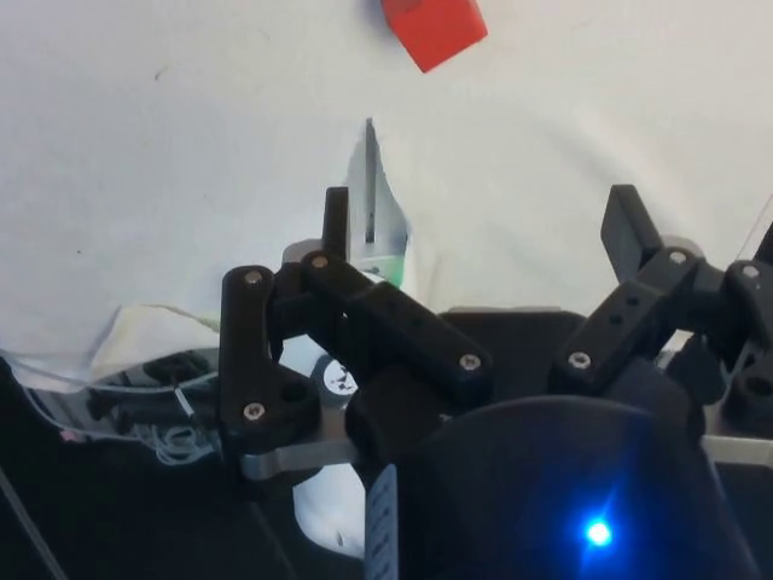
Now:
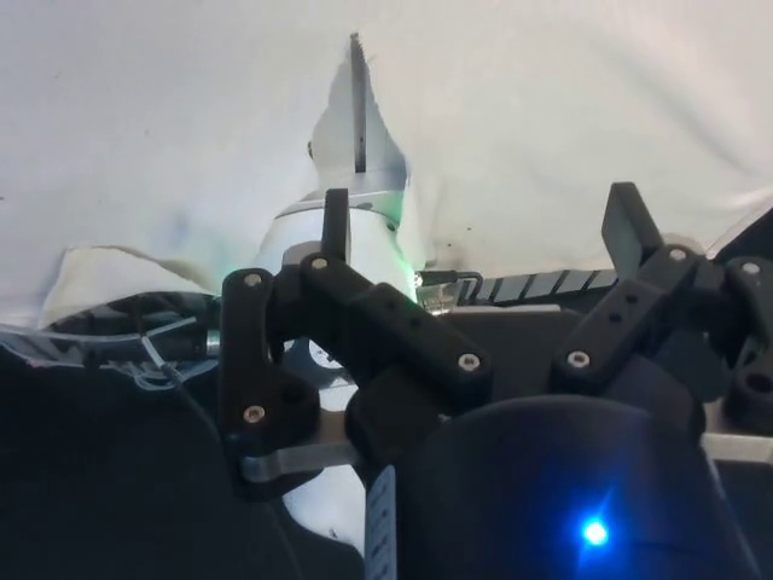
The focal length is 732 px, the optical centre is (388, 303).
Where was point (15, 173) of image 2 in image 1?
[95, 228]
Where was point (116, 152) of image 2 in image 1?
[178, 213]
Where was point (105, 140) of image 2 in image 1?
[171, 201]
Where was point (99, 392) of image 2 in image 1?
[123, 466]
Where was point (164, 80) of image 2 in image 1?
[224, 150]
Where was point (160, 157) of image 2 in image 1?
[211, 219]
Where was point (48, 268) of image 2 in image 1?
[102, 326]
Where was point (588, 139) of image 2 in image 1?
[555, 219]
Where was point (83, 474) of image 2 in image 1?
[101, 544]
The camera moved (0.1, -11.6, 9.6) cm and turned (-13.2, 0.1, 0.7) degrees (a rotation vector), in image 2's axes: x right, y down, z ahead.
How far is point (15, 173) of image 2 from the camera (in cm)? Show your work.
Same point in image 1: (95, 228)
Lens distortion: small
Without the rotation = (95, 228) rotated by (13.2, -0.1, -0.7) degrees = (76, 54)
Disparity in y = 54 − 173 = -119 px
Pixels from centre = 54 − 303 = -249 px
Depth = (focal length × move down − pixels from centre × move ahead) / disparity = (732 × (-11.6) − (-249) × 9.6) / (-119) = (-8491.2 − (-2390.4)) / (-119) = -6100.8 / (-119) = 51.3 cm
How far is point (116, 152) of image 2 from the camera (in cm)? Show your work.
Same point in image 1: (178, 213)
Lens distortion: small
Without the rotation = (178, 213) rotated by (13.2, -0.1, -0.7) degrees = (162, 36)
Disparity in y = 36 − 152 = -116 px
Pixels from centre = 36 − 303 = -267 px
Depth = (focal length × move down − pixels from centre × move ahead) / disparity = (732 × (-11.6) − (-267) × 9.6) / (-116) = (-8491.2 − (-2563.2)) / (-116) = -5928 / (-116) = 51.1 cm
